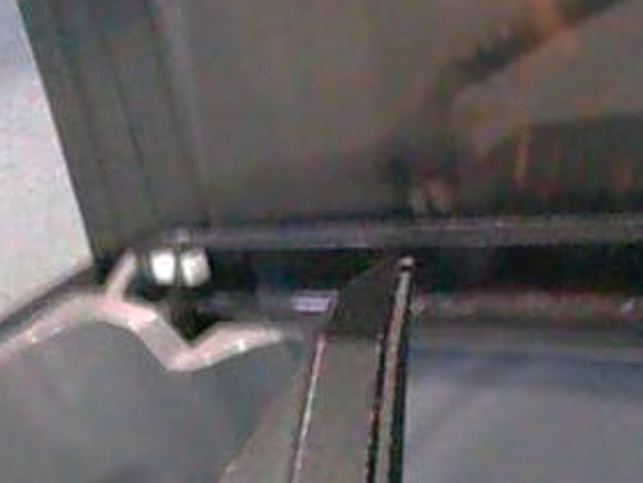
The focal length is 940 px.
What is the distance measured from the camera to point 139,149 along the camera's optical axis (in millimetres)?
360

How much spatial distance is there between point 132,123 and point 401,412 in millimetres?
288

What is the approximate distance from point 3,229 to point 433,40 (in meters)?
0.380

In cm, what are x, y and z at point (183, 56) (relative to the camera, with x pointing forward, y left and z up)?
(33.1, 4.7, 6.5)

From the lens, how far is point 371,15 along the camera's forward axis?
27.7 cm

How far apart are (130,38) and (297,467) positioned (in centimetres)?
28.8

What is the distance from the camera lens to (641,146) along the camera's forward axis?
24.1 cm

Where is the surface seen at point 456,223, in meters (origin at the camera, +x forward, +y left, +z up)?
(0.287, -0.042, 0.006)

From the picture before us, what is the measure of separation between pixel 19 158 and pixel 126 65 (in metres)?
0.257

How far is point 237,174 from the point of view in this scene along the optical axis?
0.339 m

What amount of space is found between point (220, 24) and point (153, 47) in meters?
0.035

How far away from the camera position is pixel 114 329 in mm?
369

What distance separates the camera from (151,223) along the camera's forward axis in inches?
14.67

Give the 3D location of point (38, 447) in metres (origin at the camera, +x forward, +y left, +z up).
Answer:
(0.365, 0.102, -0.074)

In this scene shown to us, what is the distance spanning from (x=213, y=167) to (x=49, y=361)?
9.8 cm

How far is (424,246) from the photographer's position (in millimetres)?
293

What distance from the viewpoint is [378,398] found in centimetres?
8.1

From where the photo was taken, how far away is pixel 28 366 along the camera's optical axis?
36.8 centimetres
